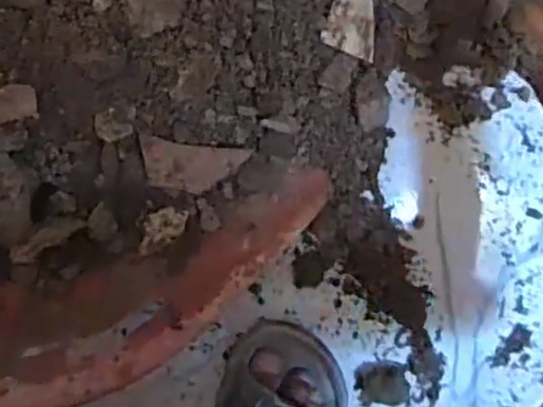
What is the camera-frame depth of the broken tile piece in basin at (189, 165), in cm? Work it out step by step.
Opposite edges: (139, 139), (253, 154)
Real span across the view ≈ 9.1 cm
Span in the image = √((253 - 139)² + (154 - 139)²) = 115 px
Focal length ≈ 670 px
Distance = focal length · real span / span in the image = 670 · 9.1 / 115 = 53.0 cm
